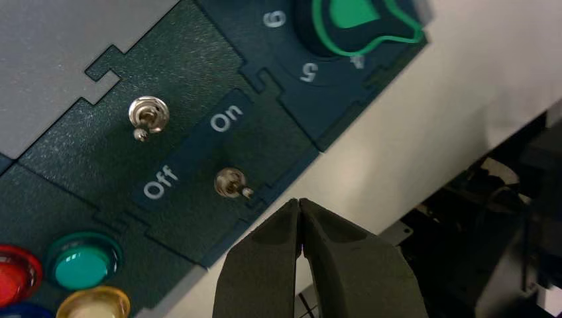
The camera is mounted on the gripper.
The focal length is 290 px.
Question: In terms of the image's left and right, which way does the dark blue panel near (x=86, y=155) go to reach the bottom switch near (x=230, y=183)?
Answer: Right.

Question: Check this for me: is the twin toggle near (x=147, y=116) narrower than 7.1 mm? Write 1 for yes and 0 for no.
Answer: 0

Question: Determine whether the bottom switch near (x=230, y=183) is down or up from the twin toggle near (x=147, y=116) in the image.
Answer: Down.

